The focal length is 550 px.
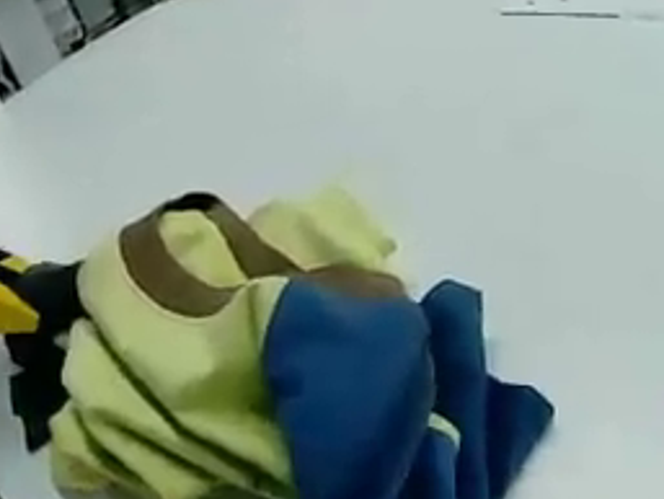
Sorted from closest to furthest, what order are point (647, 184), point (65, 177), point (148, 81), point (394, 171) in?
1. point (647, 184)
2. point (394, 171)
3. point (65, 177)
4. point (148, 81)

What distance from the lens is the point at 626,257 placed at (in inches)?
8.23

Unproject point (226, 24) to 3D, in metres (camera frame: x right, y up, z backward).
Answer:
(-0.191, 0.399, -0.901)

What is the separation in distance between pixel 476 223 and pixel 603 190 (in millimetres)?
67

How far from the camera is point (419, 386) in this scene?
0.450 feet

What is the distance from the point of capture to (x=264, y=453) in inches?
5.97

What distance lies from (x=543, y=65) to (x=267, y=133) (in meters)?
0.223

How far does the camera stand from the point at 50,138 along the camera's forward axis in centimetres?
72.2

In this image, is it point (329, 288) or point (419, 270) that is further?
point (419, 270)

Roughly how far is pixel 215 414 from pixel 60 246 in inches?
12.14

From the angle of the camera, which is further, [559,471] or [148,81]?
[148,81]

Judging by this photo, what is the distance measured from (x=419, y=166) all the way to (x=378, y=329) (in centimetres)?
18.6

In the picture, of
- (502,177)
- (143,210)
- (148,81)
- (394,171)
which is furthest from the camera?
(148,81)

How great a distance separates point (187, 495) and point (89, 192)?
38.4cm

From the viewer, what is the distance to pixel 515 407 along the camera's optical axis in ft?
0.542

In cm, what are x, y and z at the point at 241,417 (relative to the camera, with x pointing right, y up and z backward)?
(-2.8, -5.2, -16.2)

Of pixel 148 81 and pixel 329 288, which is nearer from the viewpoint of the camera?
pixel 329 288

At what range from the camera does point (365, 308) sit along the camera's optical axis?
6.09 inches

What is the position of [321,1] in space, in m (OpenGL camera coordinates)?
(-0.019, 0.385, -0.787)

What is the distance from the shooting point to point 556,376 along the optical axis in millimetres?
180

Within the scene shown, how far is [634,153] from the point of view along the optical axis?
0.856ft

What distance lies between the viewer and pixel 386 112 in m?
0.391

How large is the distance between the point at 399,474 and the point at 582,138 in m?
0.240
